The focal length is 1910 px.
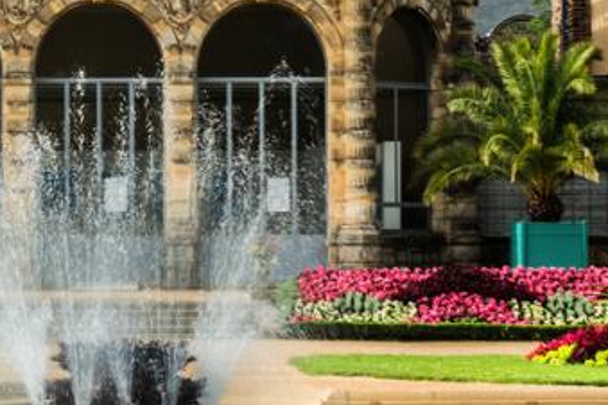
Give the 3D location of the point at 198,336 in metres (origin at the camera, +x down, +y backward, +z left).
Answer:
(1.18, -16.92, 0.94)

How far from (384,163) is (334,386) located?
19.4 metres

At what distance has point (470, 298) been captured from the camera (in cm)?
3024

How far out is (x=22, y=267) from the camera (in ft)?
118

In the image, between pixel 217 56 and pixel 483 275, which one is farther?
pixel 217 56

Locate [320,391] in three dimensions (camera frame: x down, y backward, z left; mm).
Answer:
(1833, -18572, -155)

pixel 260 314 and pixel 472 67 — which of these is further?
pixel 472 67

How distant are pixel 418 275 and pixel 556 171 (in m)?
4.29

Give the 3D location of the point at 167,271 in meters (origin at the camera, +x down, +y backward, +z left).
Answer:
(1.31, -36.05, 2.57)

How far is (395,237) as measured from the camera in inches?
1483

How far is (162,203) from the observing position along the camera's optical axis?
37374mm

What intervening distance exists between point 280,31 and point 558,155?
7.68m

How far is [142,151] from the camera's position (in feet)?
125

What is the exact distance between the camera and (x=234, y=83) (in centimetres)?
3818

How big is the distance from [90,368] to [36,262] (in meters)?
22.3

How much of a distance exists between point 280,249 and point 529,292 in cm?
757

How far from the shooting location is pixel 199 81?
37.9m

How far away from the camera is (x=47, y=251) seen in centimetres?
3835

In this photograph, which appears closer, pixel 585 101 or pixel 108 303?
pixel 108 303

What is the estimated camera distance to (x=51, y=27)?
37.2m

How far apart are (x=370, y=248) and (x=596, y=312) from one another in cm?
703
